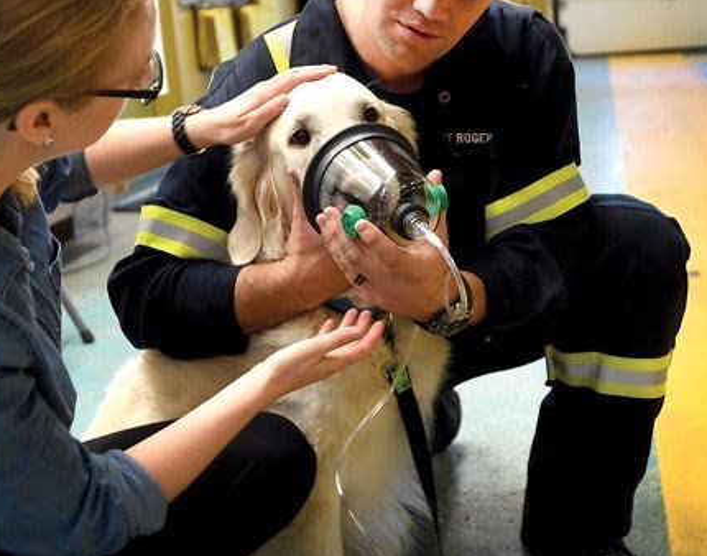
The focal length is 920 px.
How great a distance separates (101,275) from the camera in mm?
3971

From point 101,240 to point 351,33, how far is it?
312 cm

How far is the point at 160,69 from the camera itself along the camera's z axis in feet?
4.04

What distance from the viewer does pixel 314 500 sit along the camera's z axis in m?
1.53

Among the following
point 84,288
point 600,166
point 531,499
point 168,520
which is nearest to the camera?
point 168,520

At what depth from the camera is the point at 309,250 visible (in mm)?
1488

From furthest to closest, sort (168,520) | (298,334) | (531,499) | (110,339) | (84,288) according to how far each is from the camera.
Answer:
(84,288) → (110,339) → (531,499) → (298,334) → (168,520)

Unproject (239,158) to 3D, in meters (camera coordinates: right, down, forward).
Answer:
(-0.19, -0.20, 1.55)

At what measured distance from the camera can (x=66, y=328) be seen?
337cm

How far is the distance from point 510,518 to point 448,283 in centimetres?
81

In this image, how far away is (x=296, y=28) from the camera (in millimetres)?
1664

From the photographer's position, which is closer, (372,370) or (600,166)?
(372,370)

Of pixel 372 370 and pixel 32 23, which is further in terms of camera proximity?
pixel 372 370

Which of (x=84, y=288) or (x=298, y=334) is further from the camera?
(x=84, y=288)

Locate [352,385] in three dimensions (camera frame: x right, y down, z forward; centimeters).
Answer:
(0, 18, 155)

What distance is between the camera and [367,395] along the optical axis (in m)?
1.57

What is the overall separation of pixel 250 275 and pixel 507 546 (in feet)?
2.76

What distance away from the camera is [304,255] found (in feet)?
4.89

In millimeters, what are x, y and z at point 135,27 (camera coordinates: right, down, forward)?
(-239, -275, 986)

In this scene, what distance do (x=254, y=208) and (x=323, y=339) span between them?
440 millimetres

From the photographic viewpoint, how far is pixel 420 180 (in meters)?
1.29

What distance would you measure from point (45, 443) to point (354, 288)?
663 millimetres

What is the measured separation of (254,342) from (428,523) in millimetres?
605
